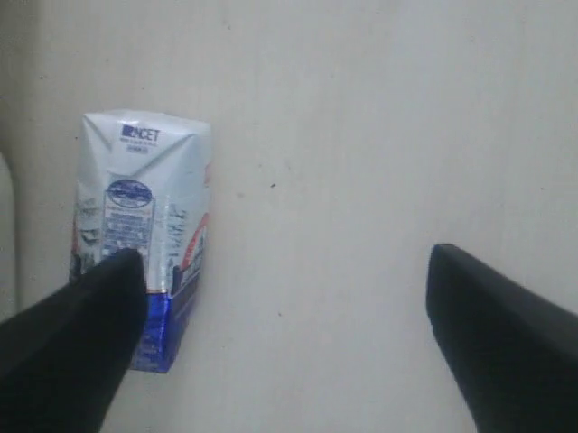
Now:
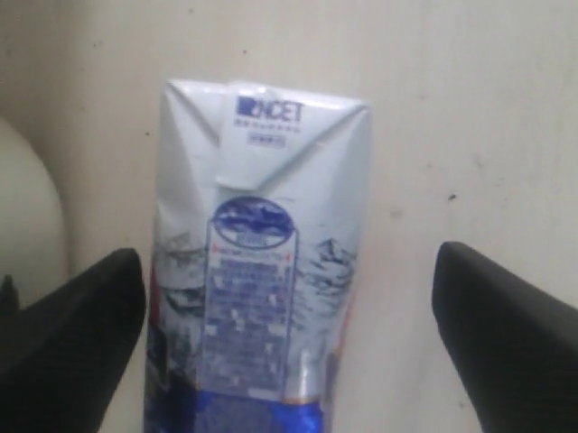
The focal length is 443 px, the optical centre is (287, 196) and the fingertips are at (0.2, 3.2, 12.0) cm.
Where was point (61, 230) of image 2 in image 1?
[15, 198]
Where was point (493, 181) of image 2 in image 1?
[298, 177]
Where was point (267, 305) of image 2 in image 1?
[137, 238]
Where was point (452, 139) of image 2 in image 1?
[273, 150]
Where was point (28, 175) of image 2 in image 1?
out of view
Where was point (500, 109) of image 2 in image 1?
[302, 133]
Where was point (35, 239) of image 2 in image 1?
out of view
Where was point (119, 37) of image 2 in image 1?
[58, 73]
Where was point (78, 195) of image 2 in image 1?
[26, 176]
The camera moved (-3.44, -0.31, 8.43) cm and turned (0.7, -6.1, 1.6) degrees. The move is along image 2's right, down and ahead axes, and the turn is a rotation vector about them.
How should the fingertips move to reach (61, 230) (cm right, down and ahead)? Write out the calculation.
Match in image 1: (15, 198)
Lens distortion: small
With the camera's turn undone = (15, 198) rotated by (-0.7, 6.1, -1.6) degrees = (76, 210)
Shift in y = 210 - 230 = -20 px
Pixels from centre = 210 - 196 = 14 px
Depth = (focal length * move down - pixels from centre * move ahead) / shift = (443 * (-0.31) - 14 * 8.43) / (-20) = (-137.33 - 118.02) / (-20) = -255.35 / (-20) = 12.8 cm
Right of the camera = (x - centre x) * depth / focal length = (61 - 287) * 12.8 / 443 = -6.5 cm
Down from the camera = (y - centre y) * depth / focal length = (230 - 196) * 12.8 / 443 = 1.0 cm
From the fingertips = (right, down, depth) - fingertips = (-6.5, 1.0, 12.8) - (0.2, 3.2, 12.0) = (-6.7, -2.2, 0.8) cm
Between the fingers? no
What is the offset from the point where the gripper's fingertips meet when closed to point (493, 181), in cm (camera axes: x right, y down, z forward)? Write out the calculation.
Match in image 1: (298, 177)
Lens distortion: small
With the camera's turn undone = (298, 177) rotated by (-0.7, 6.1, -1.6) degrees = (345, 181)
Shift in x = 345 - 493 = -148 px
Pixels from centre = 345 - 287 = 58 px
Depth = (focal length * move right - pixels from centre * move ahead) / shift = (443 * (-3.44) - 58 * 8.43) / (-148) = (-1523.92 - 488.94) / (-148) = -2012.86 / (-148) = 13.6 cm
Right of the camera = (x - centre x) * depth / focal length = (493 - 287) * 13.6 / 443 = 6.3 cm
Down from the camera = (y - centre y) * depth / focal length = (181 - 196) * 13.6 / 443 = -0.5 cm
From the fingertips = (right, down, depth) - fingertips = (6.3, -0.5, 13.6) - (0.2, 3.2, 12.0) = (6.1, -3.7, 1.6) cm
Between the fingers? no
